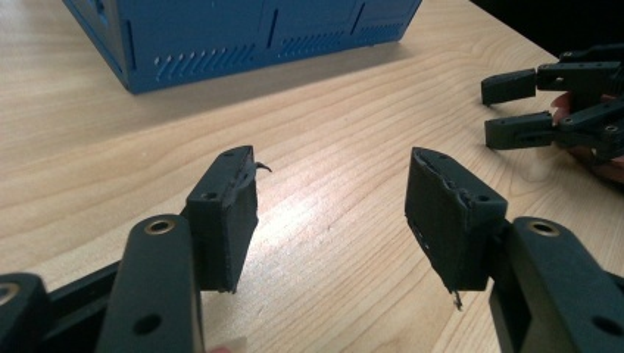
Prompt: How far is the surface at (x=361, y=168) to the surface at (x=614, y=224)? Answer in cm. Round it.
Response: ~20 cm

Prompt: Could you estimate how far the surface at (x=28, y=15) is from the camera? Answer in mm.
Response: ~179 mm

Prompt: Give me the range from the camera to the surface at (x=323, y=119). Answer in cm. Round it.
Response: ~20 cm

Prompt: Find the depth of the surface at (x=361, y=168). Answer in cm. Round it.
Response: ~19 cm

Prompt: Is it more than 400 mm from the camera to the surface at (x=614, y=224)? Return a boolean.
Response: false

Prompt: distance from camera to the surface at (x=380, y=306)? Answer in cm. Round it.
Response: ~14 cm

